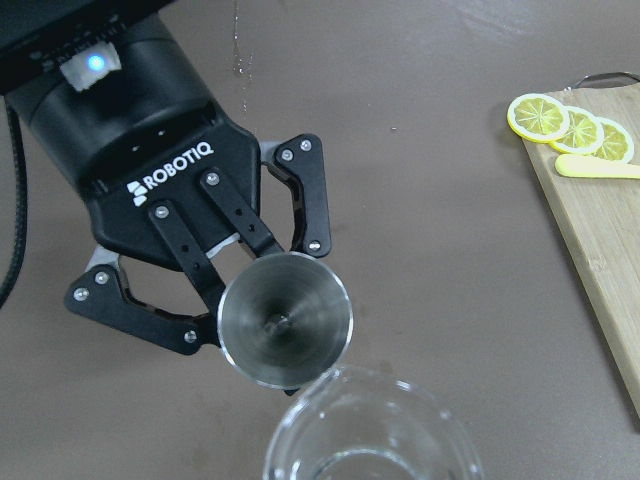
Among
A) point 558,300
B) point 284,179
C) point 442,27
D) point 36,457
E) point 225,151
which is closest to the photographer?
point 225,151

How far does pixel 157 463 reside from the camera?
34.4 centimetres

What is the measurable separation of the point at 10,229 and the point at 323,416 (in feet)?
1.027

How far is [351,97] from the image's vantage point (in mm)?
480

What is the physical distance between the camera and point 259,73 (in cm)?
48.4

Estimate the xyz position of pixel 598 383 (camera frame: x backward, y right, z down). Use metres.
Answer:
(-0.388, 0.233, 0.122)

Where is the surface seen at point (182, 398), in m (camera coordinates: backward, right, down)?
(-0.362, -0.109, 0.125)

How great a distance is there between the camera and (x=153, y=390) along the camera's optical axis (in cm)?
36.3

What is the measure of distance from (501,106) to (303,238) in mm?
370

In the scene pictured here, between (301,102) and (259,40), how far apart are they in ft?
0.302

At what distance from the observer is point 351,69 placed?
49.4cm

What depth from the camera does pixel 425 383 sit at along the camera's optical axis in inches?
14.92

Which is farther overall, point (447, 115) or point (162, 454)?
point (447, 115)

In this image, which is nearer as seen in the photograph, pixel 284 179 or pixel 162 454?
pixel 284 179

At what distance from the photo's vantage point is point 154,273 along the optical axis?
39.7cm

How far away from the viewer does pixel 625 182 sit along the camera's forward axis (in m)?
0.442

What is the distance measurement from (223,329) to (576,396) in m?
0.350

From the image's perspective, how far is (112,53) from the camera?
168 millimetres

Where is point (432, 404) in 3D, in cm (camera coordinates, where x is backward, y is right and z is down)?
(-37.3, 9.0, 13.4)

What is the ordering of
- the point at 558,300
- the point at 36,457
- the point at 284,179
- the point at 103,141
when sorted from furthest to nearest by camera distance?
the point at 558,300
the point at 36,457
the point at 284,179
the point at 103,141

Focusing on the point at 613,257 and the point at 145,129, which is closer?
the point at 145,129

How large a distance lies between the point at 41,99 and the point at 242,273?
0.103 meters

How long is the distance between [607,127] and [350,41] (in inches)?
10.96
